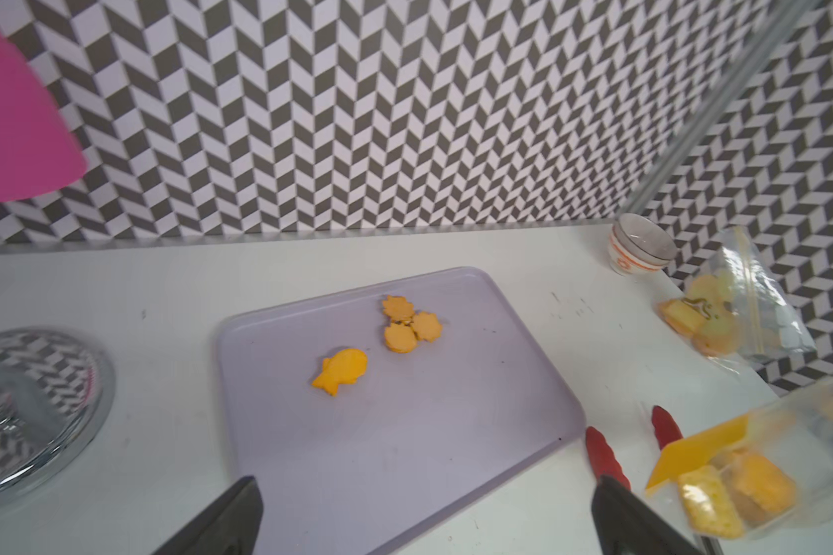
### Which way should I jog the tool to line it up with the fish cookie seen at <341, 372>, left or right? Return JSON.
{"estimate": "left"}

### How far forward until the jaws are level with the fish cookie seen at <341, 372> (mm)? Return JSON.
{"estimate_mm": 231}

